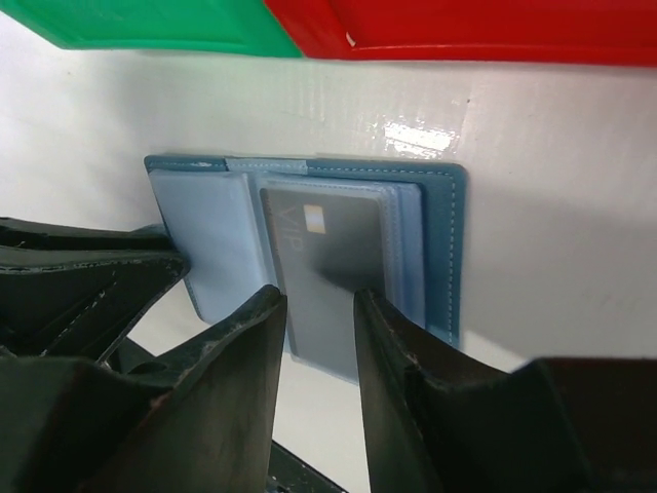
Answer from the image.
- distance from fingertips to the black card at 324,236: 2 centimeters.
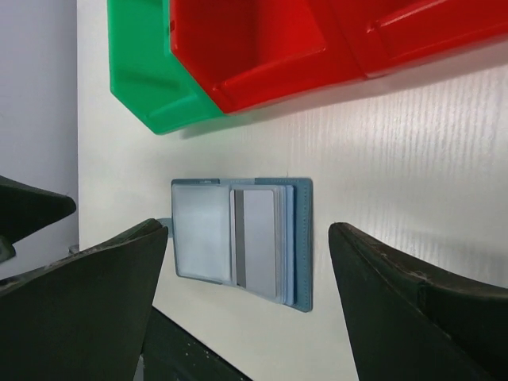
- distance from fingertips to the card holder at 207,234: 17 centimeters.
